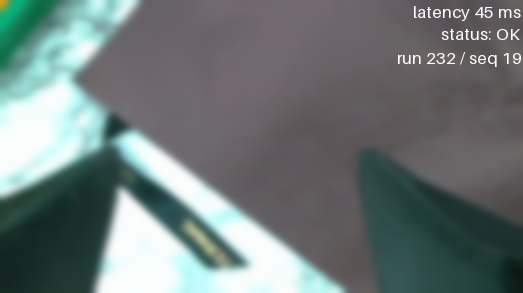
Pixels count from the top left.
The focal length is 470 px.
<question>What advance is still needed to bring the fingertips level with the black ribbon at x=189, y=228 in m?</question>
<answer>Along the gripper's pointing direction, the black ribbon at x=189, y=228 lies ahead of the fingertips by 0.084 m.</answer>
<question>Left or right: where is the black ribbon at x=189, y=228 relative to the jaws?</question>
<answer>The black ribbon at x=189, y=228 is positioned to the gripper's left.</answer>
